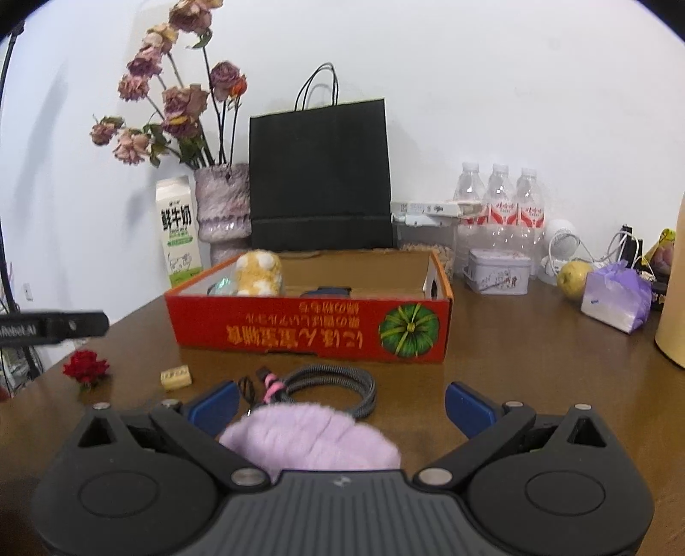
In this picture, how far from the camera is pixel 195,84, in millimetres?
386 millimetres

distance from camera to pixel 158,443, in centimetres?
7.2 centimetres

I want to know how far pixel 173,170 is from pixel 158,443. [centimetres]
77.1 centimetres

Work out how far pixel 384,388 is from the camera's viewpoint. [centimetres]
27.7 centimetres

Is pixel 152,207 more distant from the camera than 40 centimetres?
yes

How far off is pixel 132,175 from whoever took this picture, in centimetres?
66.1 centimetres

